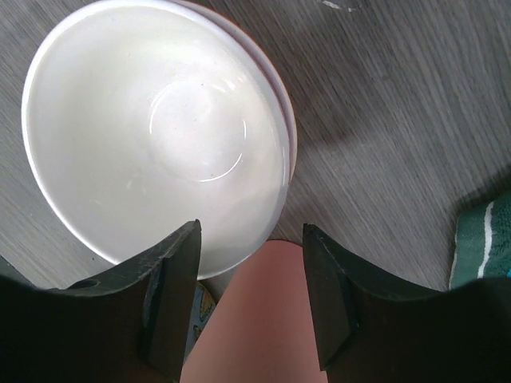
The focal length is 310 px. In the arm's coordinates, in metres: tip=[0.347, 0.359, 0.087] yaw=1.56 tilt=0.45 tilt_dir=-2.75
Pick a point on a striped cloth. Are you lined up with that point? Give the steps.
Striped cloth: pixel (483, 231)
Spot straight below the gripper: (250, 228)
Gap right in the image ≈ 0.124 m
Gap up in the image ≈ -0.015 m
Image right, in the arm's axes = (cos(yaw), sin(yaw)) = (cos(1.56), sin(1.56)) = (0.011, 1.000)
Image up, in the arm's axes = (-sin(yaw), cos(yaw)) = (-1.000, 0.011)
Move = gap right × image right + gap up × image up = 0.124 × (0.011, 1.000) + (-0.015) × (-1.000, 0.011) = (0.016, 0.124) m
New position = tip + move = (0.347, 0.359) + (0.016, 0.124) = (0.363, 0.483) m
Length of the move = √(0.016² + 0.124²) = 0.125 m
Lined up (within 0.02 m)? 0.125 ≥ 0.02, so no
